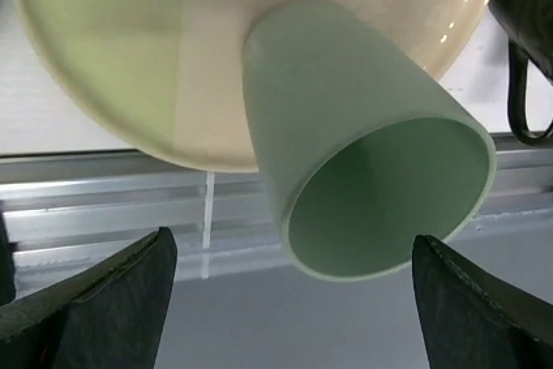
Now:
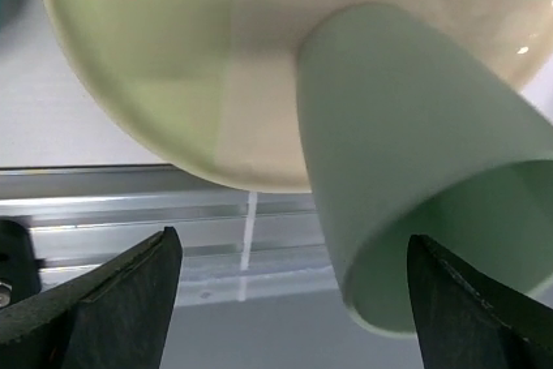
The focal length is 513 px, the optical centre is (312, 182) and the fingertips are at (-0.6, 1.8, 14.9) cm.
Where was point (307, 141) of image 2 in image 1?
[250, 117]
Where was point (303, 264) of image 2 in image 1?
[261, 240]
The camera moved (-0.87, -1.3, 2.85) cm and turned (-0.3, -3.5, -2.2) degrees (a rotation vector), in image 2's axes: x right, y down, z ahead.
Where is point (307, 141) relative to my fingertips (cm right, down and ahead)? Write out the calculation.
Same point in image 1: (250, 117)
Lens distortion: small
With the camera's turn undone = (250, 117) rotated by (0.3, 3.5, 2.2) degrees = (284, 113)
Disparity in y = 113 - 141 = -28 px
Pixels from centre = 113 - 182 = -69 px
Depth = (focal length · move down - pixels from centre · move ahead) / disparity = (513 · (-1.3) - (-69) · 2.85) / (-28) = (-666.9 - (-196.65)) / (-28) = -470.25 / (-28) = 16.8 cm
Right of the camera = (x - centre x) · depth / focal length = (307 - 312) · 16.8 / 513 = -0.2 cm
Down from the camera = (y - centre y) · depth / focal length = (141 - 182) · 16.8 / 513 = -1.3 cm
Offset = (right, down, depth) - fingertips = (-0.2, -1.3, 16.8) - (-0.6, 1.8, 14.9) = (0.4, -3.1, 1.9) cm
If I closed now, would that point be between the fingertips? no
